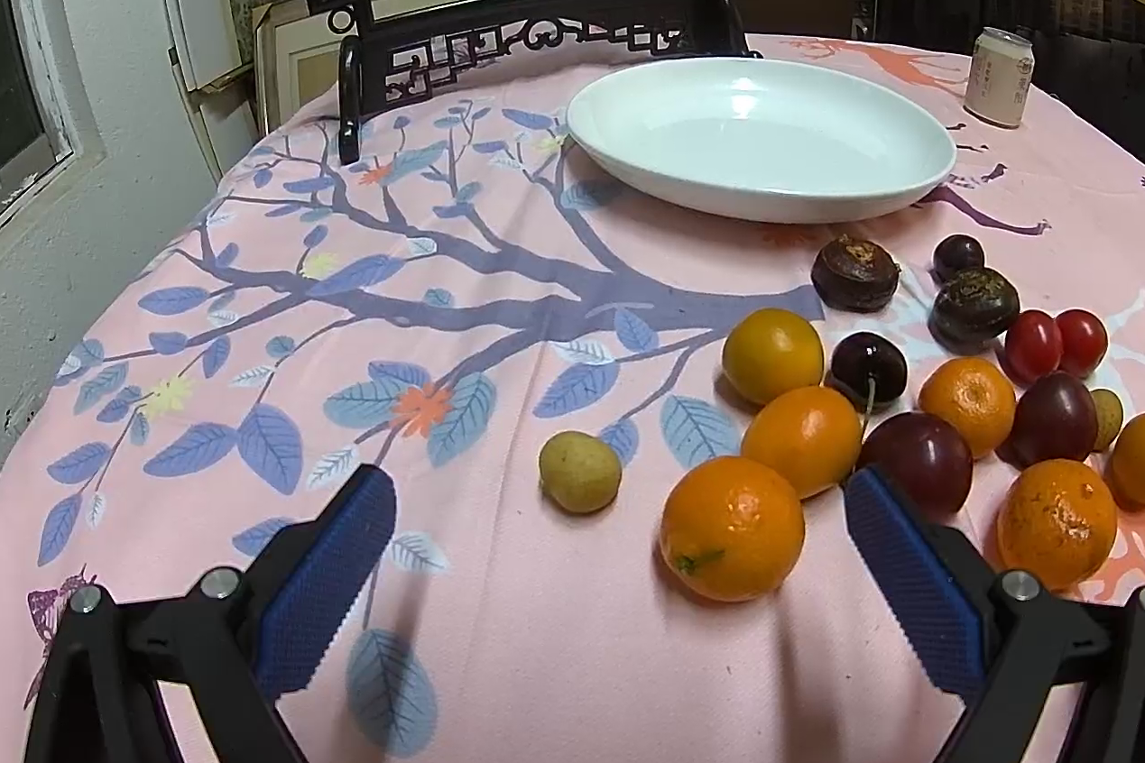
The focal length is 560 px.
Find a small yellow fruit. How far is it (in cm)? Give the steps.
Position in the image: (580, 471)
Endpoints: (540, 453), (616, 492)
Span in the image = √((616 - 540)² + (492 - 453)²) = 85 px
Physical span ≈ 2.7 cm
Distance = focal length · physical span / span in the image = 560 · 2.7 / 85 = 17.8 cm
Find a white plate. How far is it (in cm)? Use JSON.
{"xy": [731, 137], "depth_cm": 36.7}
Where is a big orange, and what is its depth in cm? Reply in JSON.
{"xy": [731, 536], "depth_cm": 12.8}
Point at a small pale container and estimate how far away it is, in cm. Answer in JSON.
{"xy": [1001, 72], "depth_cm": 39.5}
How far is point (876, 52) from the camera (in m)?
0.582
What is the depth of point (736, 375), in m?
0.189
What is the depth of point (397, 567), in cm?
15.2
